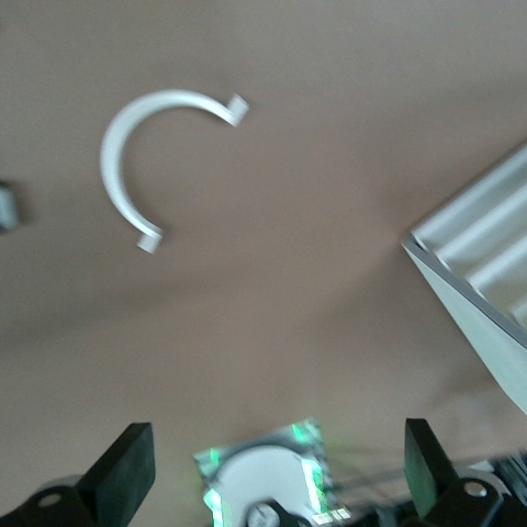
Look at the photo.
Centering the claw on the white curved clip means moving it 14.5 centimetres to the left and 20.8 centimetres up.
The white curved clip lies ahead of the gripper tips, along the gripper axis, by 28.7 centimetres.
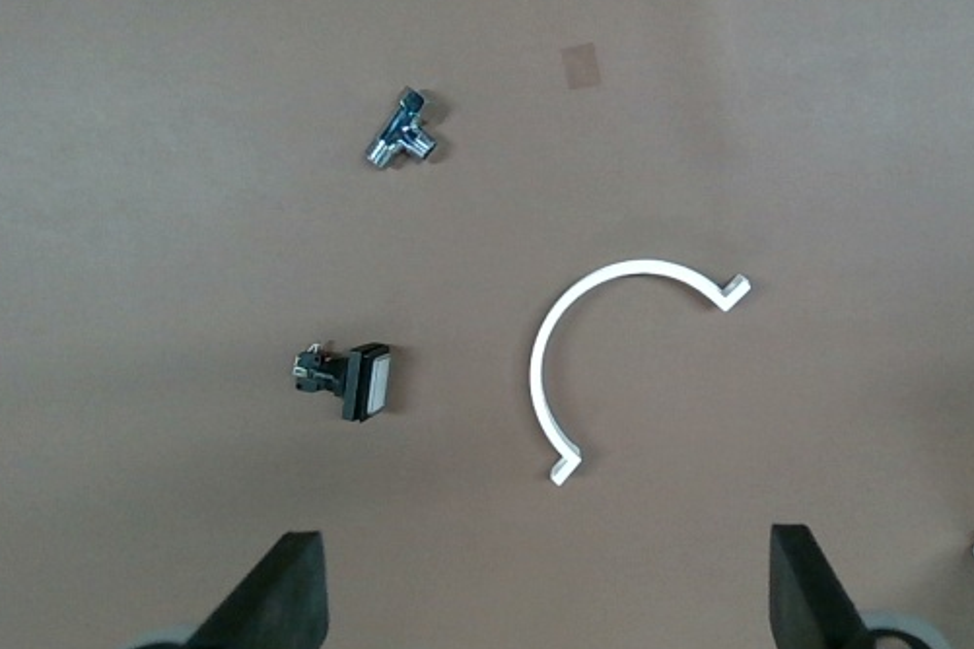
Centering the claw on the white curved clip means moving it 9.7 centimetres to the right and 0.3 centimetres up.
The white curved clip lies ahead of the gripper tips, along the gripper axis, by 36.3 centimetres.
